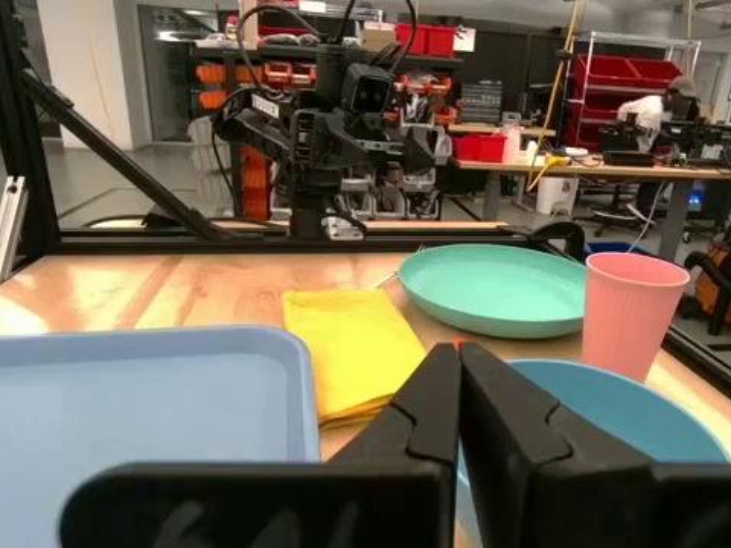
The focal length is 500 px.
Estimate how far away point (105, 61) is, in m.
4.570
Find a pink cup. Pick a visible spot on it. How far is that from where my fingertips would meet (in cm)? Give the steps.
Where the fingertips would meet: pixel (454, 359), depth ~ 10.9 cm
Pink cup: pixel (614, 318), depth ~ 40.1 cm
Forward = object depth - fingertip depth = 40.1 - 10.9 = 29.2 cm
Right of the fingertips ~ 15.9 cm
Down from the fingertips ~ 1.7 cm
Straight-line distance = sqrt(forward**2 + right**2 + down**2) = sqrt(29.2**2 + 15.9**2 + 1.7**2) = 33.3 cm
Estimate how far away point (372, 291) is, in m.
0.569
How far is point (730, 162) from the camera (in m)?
2.764
